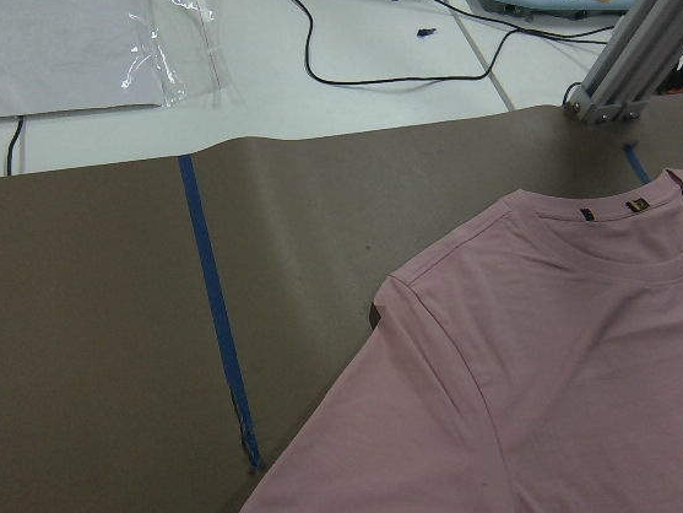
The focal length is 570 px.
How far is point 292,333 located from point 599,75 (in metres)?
0.366

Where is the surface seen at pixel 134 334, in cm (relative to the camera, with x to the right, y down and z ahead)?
(-13.8, 5.2, 37.4)

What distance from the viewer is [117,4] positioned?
2.279 feet

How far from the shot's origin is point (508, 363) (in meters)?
0.404

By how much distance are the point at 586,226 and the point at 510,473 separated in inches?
8.90

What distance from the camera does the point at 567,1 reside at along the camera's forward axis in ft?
2.626

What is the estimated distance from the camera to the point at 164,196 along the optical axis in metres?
0.437

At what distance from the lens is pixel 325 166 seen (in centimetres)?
47.8

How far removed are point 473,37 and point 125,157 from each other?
0.486 meters

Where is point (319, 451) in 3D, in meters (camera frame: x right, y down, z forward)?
(-0.014, 0.121, 0.351)

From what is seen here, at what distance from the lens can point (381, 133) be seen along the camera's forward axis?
50.9 cm

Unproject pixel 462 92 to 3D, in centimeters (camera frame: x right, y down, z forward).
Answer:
(15.1, -20.4, 72.1)

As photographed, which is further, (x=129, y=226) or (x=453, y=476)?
(x=129, y=226)

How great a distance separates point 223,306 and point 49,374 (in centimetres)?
11.7

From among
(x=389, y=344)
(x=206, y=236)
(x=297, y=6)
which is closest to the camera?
(x=389, y=344)

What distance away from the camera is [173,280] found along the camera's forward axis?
0.400 meters

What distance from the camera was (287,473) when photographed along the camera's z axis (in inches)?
13.42

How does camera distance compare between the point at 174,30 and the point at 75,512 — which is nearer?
the point at 75,512

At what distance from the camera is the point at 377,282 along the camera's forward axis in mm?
425

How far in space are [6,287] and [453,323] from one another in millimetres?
310

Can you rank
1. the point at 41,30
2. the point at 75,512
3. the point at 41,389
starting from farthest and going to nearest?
the point at 41,30
the point at 41,389
the point at 75,512

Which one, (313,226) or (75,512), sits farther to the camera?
(313,226)

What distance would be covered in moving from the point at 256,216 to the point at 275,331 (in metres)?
0.098
